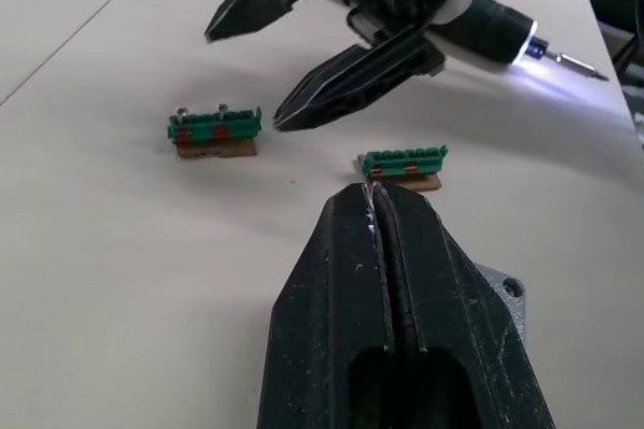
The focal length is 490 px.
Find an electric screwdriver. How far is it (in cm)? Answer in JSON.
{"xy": [495, 41], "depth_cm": 36.4}
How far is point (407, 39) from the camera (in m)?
0.223
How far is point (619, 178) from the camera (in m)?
0.323
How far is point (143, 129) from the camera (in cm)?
26.8
